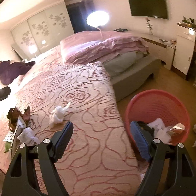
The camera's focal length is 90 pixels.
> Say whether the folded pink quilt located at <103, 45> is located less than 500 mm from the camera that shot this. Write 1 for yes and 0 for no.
0
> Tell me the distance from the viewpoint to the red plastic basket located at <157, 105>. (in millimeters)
The depth is 282 mm.
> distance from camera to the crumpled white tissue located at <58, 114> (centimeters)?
About 20.0 cm.
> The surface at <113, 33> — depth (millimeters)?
About 974 mm from the camera.
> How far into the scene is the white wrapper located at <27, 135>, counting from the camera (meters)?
It's about 0.155 m away.
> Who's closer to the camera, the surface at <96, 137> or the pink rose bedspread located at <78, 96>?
The nearer one is the surface at <96, 137>.
